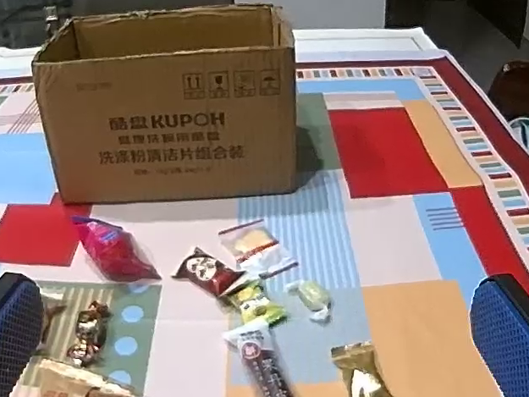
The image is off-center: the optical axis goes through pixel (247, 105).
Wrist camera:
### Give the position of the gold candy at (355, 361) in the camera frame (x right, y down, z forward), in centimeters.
(6.7, 16.3, 32.5)

